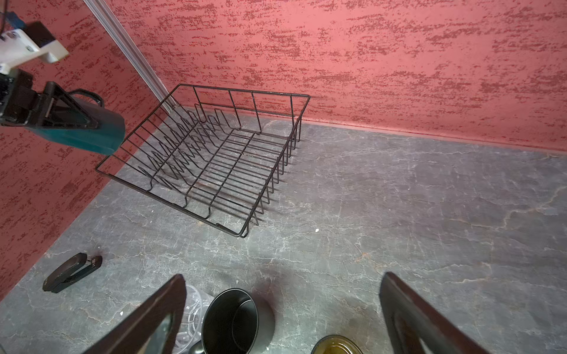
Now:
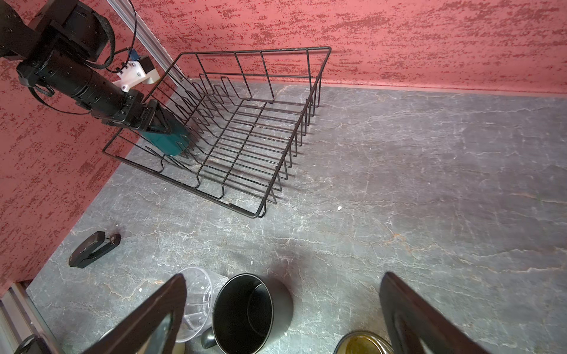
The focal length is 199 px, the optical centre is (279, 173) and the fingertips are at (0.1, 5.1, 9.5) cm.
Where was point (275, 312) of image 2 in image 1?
[260, 325]
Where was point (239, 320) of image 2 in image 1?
[225, 336]
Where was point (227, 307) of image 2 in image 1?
[215, 322]
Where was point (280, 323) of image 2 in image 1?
[263, 337]
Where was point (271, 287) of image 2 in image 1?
[257, 302]
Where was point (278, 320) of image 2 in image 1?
[261, 333]
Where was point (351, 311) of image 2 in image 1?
[326, 323]
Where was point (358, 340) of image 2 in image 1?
[332, 349]
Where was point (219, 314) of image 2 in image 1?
[208, 328]
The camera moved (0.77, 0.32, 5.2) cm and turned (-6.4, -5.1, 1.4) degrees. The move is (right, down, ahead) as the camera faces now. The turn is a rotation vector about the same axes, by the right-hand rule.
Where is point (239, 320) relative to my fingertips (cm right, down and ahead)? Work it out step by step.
Match in image 1: (225, 336)
Lens distortion: small
Corrected for the turn = (225, 336) rotated by (6.4, 5.1, -1.4) degrees = (250, 300)
Shift in y = 300 − 320 = -20 px
Pixels from centre = 300 − 173 = 127 px
Depth = (focal length × move down − pixels from centre × move ahead) / shift = (199 × 0.32 − 127 × 5.2) / (-20) = (63.68 − 660.4) / (-20) = -596.72 / (-20) = 29.8 cm
Right of the camera ≈ -6.0 cm
Down from the camera ≈ 20.6 cm
From the fingertips = (right, down, depth) − fingertips = (-6.0, 20.6, 29.8) − (0.1, 5.1, 9.5) = (-6.1, 15.5, 20.3) cm
Would closing now pinch that exact spot? no
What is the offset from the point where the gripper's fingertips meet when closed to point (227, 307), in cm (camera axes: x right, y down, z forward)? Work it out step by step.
Match in image 1: (215, 322)
Lens distortion: small
Corrected for the turn = (215, 322) rotated by (6.4, 5.1, -1.4) degrees = (241, 288)
Shift in y = 288 − 307 = -19 px
Pixels from centre = 288 − 173 = 115 px
Depth = (focal length × move down − pixels from centre × move ahead) / shift = (199 × 0.32 − 115 × 5.2) / (-19) = (63.68 − 598) / (-19) = -534.32 / (-19) = 28.1 cm
Right of the camera ≈ -7.5 cm
Down from the camera ≈ 17.7 cm
From the fingertips = (right, down, depth) − fingertips = (-7.5, 17.7, 28.1) − (0.1, 5.1, 9.5) = (-7.6, 12.6, 18.6) cm
Would closing now pinch that exact spot? no
